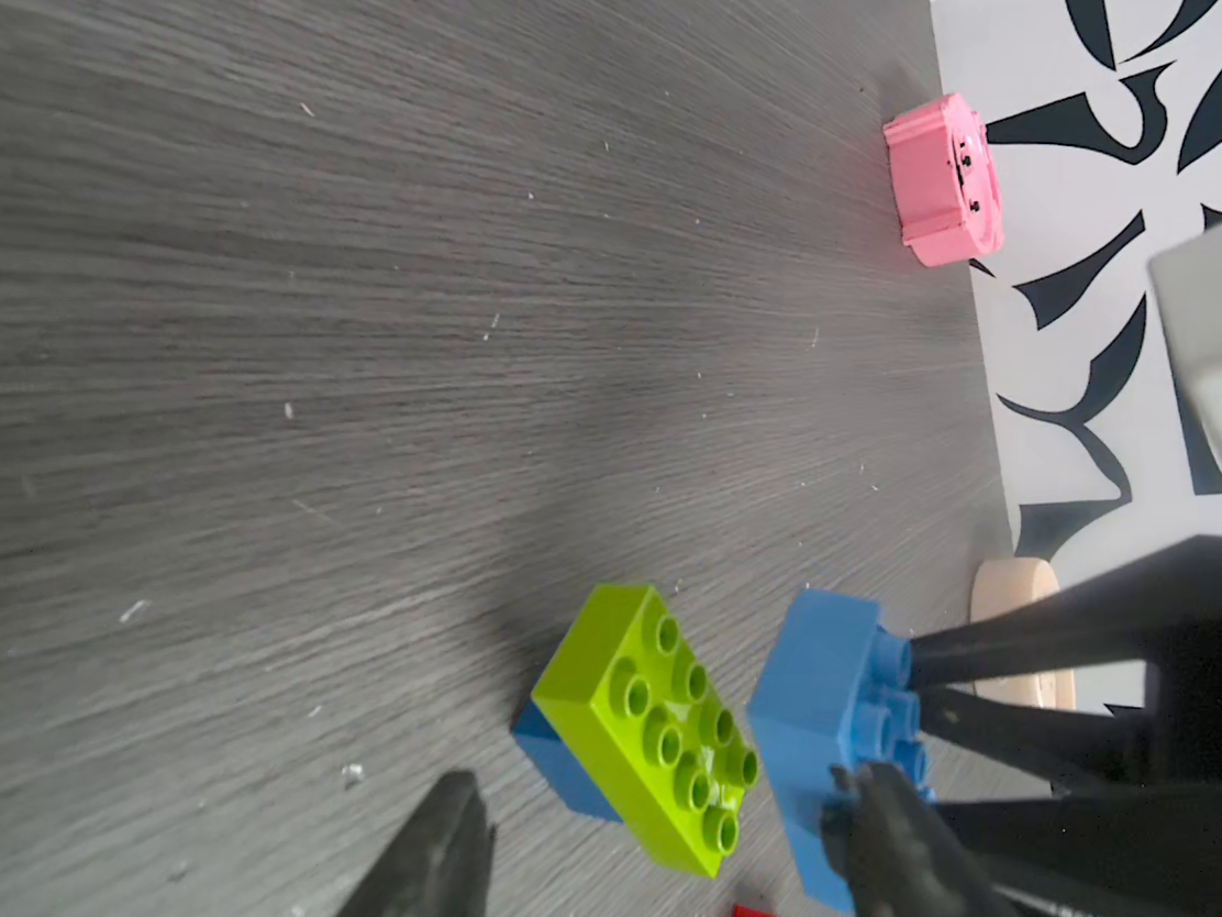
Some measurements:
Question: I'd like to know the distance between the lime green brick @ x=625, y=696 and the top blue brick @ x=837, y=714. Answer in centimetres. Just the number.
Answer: 4.4

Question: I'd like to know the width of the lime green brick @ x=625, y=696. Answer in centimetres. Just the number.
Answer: 3.1

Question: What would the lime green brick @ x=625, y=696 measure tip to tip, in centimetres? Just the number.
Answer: 6.3

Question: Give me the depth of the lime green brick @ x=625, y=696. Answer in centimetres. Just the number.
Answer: 14.8

